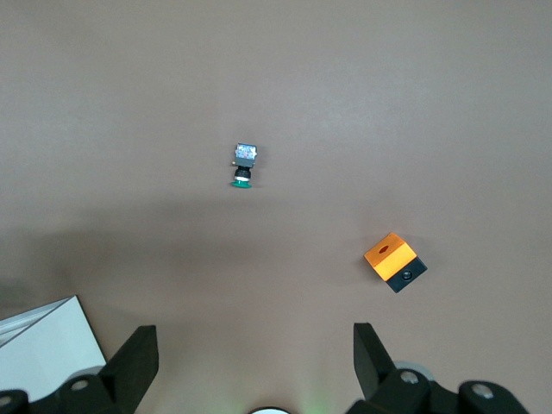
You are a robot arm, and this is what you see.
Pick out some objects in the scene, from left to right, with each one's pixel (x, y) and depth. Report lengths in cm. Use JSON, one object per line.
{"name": "white box", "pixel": [42, 348], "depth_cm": 55.7}
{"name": "orange and black block", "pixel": [392, 259], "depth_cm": 57.8}

